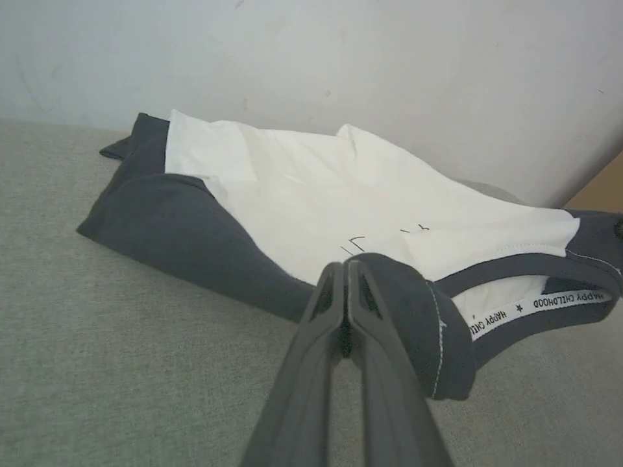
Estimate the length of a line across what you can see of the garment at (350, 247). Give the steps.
True size ≈ 36.6 cm
Opposite edges: (116, 171), (580, 323)
Size in pixels = sqrt((580 - 116)^2 + (323 - 171)^2) = 488 px
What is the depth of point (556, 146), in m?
0.830
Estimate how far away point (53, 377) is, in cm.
15.4
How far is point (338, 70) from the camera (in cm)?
50.0
